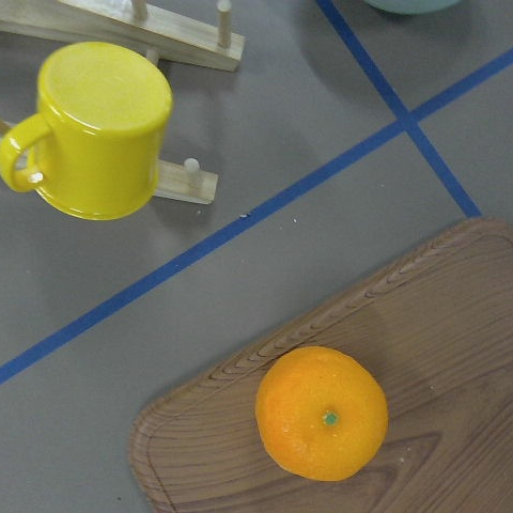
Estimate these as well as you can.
> To get to the orange at <321, 405> in this view, which way must the yellow cup slide, left or right?
right
> Direction in the image for moving the yellow cup to the orange at <321, 405>? Answer up or down.
down
> Is the yellow cup thinner than 1.1 in in width?
No.
> Is the orange at <321, 405> over 4 in across?
No.
